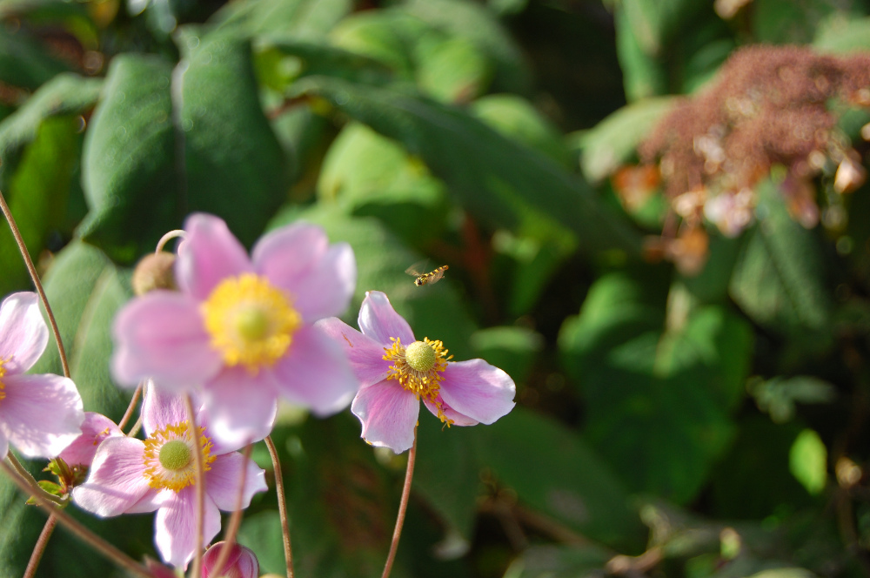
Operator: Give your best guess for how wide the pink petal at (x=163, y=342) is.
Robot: approximately 22 mm
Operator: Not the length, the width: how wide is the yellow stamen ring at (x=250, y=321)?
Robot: approximately 20 mm
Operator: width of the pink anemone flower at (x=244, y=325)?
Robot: approximately 54 mm
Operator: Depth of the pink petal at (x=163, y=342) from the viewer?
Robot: approximately 197 mm
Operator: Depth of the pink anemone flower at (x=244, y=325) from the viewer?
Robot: approximately 201 mm
